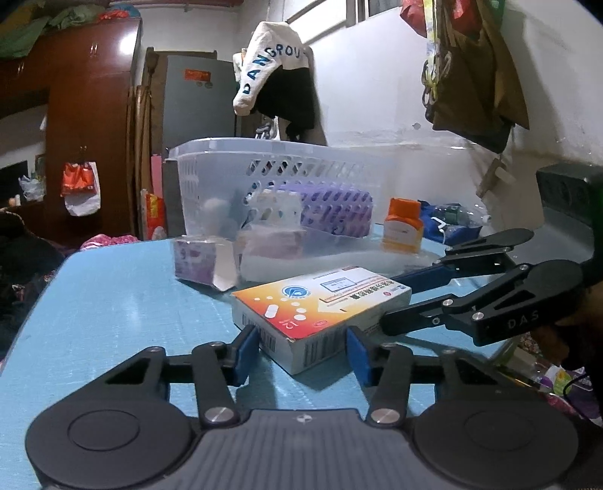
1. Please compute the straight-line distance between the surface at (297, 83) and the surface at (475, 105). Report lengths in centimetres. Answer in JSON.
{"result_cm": 108.5}
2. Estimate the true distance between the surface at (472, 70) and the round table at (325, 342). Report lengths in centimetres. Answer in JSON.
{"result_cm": null}
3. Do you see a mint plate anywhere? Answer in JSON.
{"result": false}
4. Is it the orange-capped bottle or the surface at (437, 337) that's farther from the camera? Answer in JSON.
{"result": "orange-capped bottle"}
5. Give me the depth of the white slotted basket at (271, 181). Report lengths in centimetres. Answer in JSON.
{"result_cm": 26.6}
